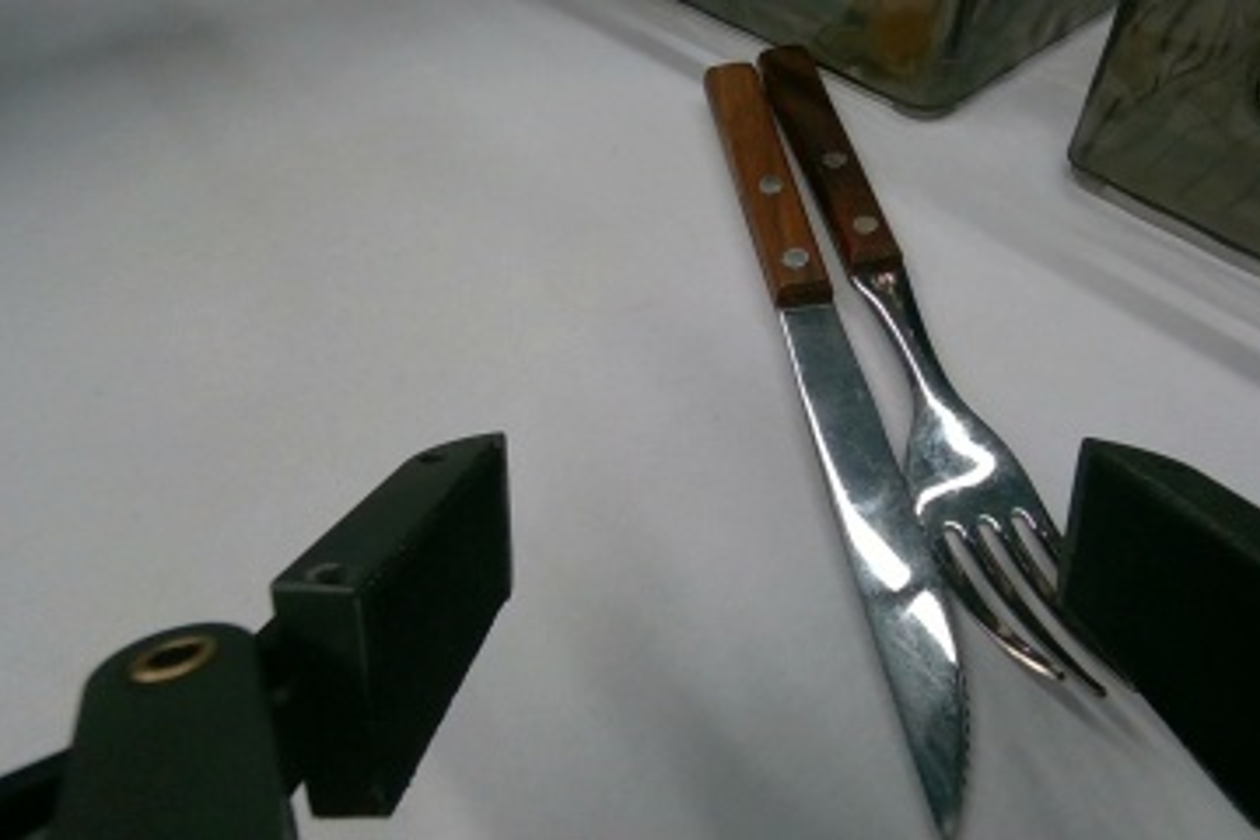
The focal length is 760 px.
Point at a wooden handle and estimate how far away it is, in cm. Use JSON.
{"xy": [775, 215], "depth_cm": 18.2}
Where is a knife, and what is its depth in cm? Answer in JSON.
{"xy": [897, 575], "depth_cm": 13.1}
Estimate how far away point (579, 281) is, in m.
0.19
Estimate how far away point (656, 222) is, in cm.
19.7
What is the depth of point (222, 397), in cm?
17.3
